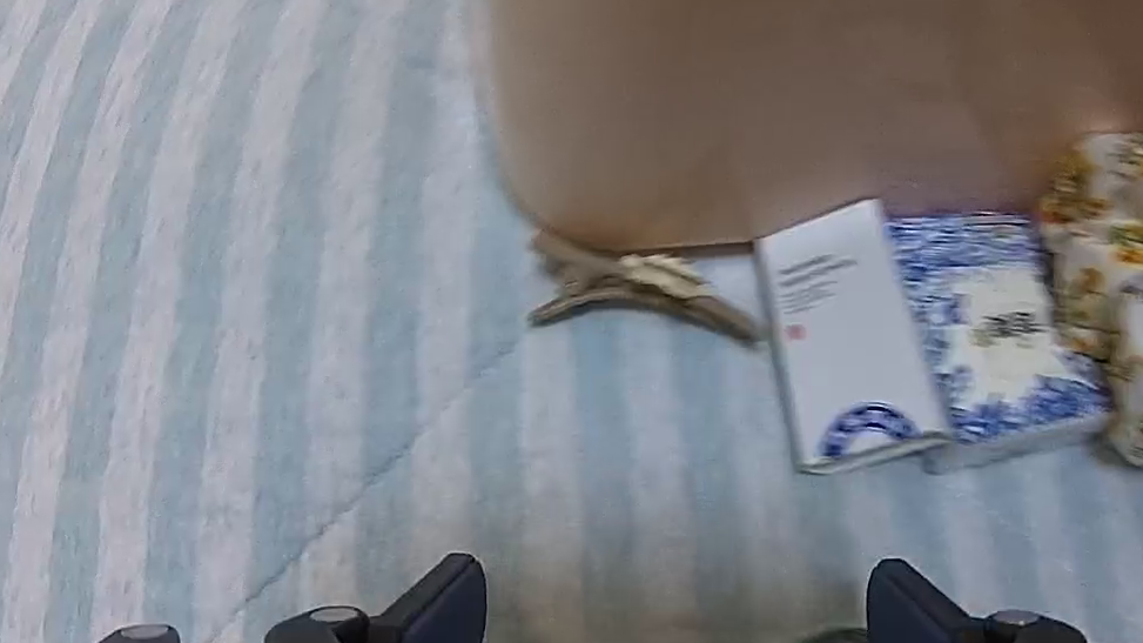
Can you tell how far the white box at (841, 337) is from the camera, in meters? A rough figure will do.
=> 0.20
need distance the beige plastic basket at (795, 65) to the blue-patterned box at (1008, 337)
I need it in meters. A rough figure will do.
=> 0.09
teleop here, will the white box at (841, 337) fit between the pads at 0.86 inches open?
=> no
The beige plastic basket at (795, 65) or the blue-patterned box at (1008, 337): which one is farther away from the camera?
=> blue-patterned box
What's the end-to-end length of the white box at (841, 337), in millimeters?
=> 60
